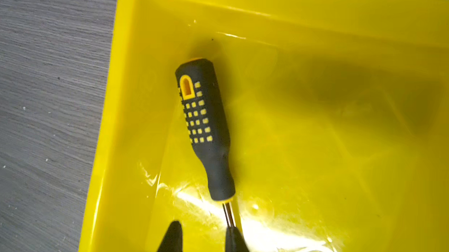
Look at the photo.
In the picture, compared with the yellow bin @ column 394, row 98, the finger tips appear lower.
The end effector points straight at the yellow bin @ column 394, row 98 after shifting 0.11 metres to the right and 0.02 metres up.
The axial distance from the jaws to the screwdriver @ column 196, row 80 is 0.08 metres.
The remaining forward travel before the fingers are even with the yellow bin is 0.06 metres.
